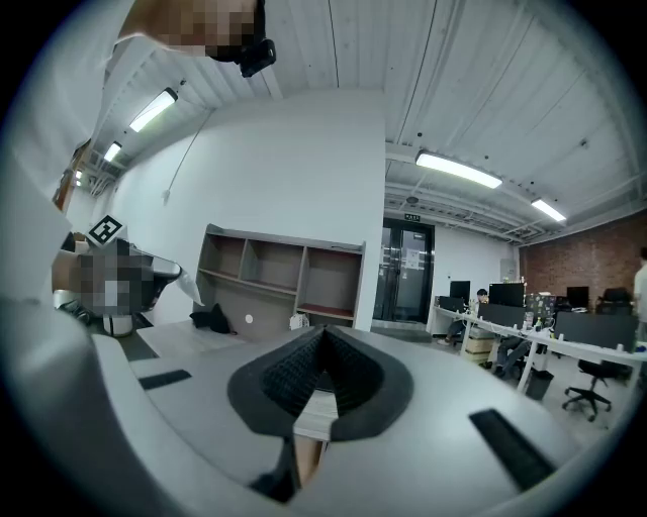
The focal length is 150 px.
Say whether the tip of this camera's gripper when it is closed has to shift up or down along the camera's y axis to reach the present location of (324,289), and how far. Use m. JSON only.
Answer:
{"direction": "down", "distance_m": 0.125}

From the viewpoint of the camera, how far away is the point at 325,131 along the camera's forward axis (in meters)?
0.921

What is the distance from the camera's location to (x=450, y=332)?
247.0 cm

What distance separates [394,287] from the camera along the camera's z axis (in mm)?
3294

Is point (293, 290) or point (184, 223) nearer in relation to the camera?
point (293, 290)

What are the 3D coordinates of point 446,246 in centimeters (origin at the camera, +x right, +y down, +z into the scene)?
(297.9, -16.8, 319.1)

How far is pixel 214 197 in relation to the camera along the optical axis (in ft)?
3.106

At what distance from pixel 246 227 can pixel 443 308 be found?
3619mm

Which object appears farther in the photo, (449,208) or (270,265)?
(449,208)

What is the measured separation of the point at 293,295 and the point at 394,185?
2.461m

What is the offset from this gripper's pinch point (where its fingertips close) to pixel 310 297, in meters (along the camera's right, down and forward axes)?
(-0.066, 0.167, 0.642)

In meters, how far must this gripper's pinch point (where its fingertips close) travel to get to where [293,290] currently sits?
0.624

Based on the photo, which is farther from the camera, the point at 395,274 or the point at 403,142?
the point at 395,274

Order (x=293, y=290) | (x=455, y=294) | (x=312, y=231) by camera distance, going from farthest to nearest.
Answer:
(x=455, y=294)
(x=312, y=231)
(x=293, y=290)

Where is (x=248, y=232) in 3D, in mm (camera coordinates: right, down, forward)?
(-460, -126, 852)

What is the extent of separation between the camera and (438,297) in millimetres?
2975

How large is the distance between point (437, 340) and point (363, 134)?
3.908 m

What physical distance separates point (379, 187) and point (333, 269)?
20.92 inches

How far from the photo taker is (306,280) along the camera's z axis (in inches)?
28.84

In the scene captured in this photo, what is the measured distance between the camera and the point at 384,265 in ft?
11.159

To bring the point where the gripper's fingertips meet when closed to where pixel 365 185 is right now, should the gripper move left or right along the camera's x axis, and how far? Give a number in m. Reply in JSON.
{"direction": "right", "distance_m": 0.236}

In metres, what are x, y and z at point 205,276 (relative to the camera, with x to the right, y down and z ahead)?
(-0.713, 0.134, 0.771)

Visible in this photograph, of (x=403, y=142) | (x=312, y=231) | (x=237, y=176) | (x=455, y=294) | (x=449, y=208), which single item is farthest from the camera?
(x=449, y=208)

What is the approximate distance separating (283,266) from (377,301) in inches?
119.74

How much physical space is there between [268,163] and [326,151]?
1.312ft

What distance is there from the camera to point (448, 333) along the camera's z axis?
8.333 ft

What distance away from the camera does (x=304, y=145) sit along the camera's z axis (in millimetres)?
915
